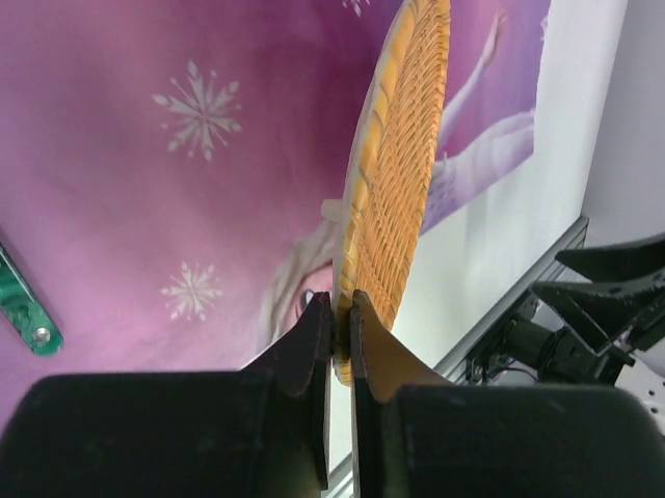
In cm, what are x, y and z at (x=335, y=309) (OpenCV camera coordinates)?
(-0.1, 1.8, 12.5)

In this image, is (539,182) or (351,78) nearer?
(351,78)

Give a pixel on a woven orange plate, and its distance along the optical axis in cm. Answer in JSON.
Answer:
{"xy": [400, 156], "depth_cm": 19.1}

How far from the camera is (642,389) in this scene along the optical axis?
46.3cm

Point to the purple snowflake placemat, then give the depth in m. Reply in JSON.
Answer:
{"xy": [126, 187], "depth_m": 0.177}

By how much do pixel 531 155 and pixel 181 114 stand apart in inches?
15.95

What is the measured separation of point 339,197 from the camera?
10.74 inches

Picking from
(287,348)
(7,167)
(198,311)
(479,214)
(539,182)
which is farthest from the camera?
(539,182)

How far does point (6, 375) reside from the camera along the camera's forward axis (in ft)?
0.557

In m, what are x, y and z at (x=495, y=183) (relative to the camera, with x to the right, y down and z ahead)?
(0.168, -0.071, 0.432)

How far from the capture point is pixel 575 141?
0.564m

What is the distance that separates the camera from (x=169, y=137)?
0.181 metres

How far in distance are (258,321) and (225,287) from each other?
0.035 meters

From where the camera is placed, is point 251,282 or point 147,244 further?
point 251,282

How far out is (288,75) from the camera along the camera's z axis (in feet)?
0.689

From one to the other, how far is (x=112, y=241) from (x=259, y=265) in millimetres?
84

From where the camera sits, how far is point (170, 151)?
0.184 m

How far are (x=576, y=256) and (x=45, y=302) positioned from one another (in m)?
0.435

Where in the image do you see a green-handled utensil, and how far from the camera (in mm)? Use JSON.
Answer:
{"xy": [28, 312], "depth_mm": 164}

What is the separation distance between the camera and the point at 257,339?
0.259 meters
